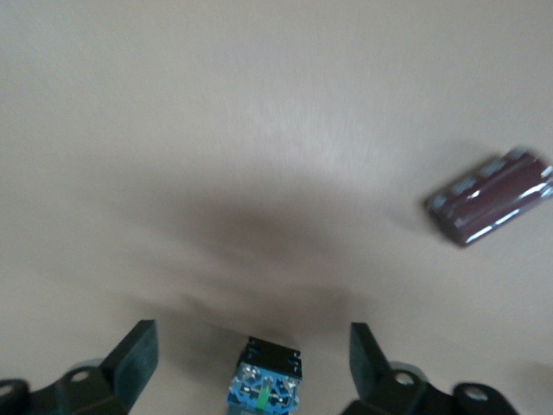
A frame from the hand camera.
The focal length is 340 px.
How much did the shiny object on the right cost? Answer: Can't tell from the photo.
Which would the camera see as farther away: the point at (266,381) or the spot at pixel (104,385)? Answer: The point at (266,381).
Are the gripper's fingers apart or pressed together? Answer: They're apart.
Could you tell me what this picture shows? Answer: Two black gripper fingers reach in over a plain pale surface, with a small blue, black and green object between them and a shiny dark brown, rounded object at the upper right.
Can you tell how far the spot at pixel (453,242) is from the camera? Answer: 174 mm.
